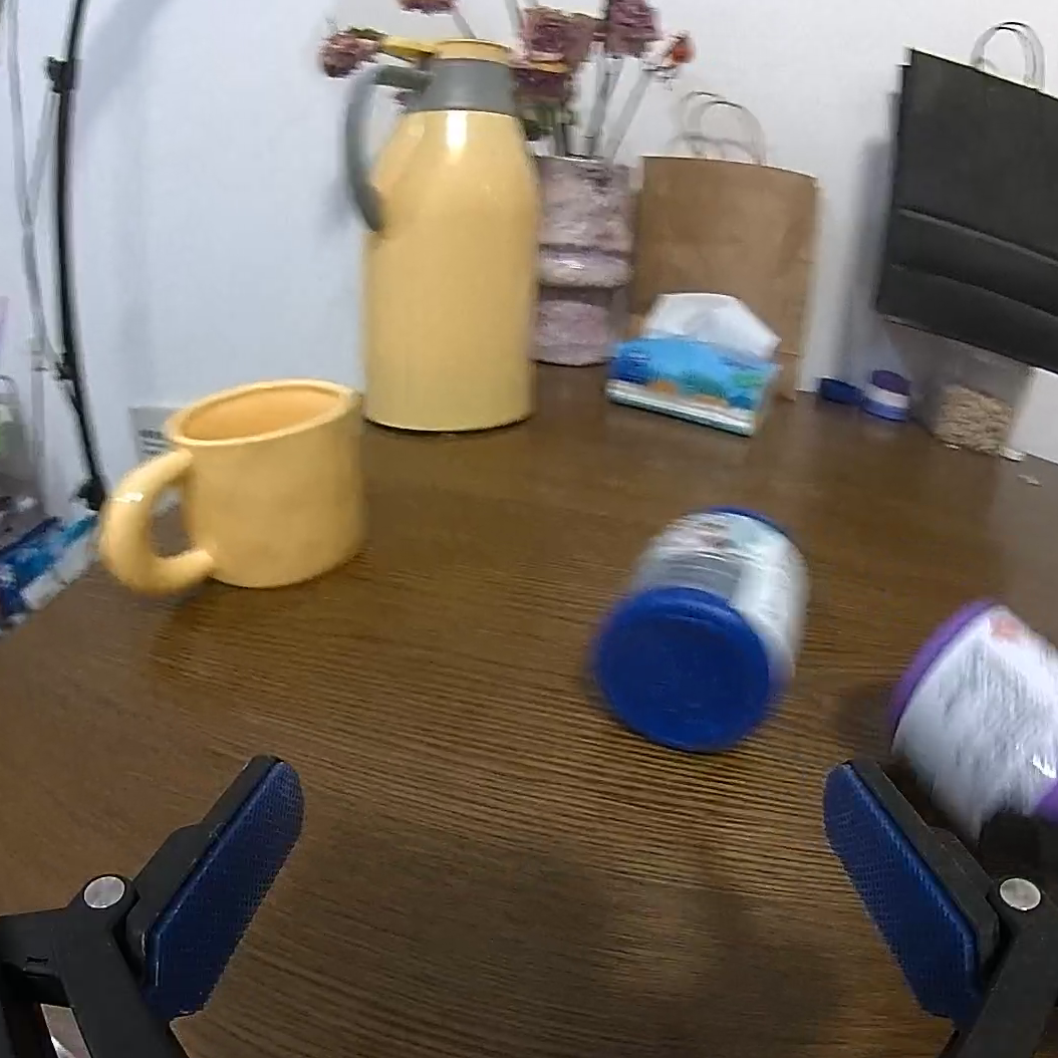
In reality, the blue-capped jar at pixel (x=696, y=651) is 2.3 inches wide.
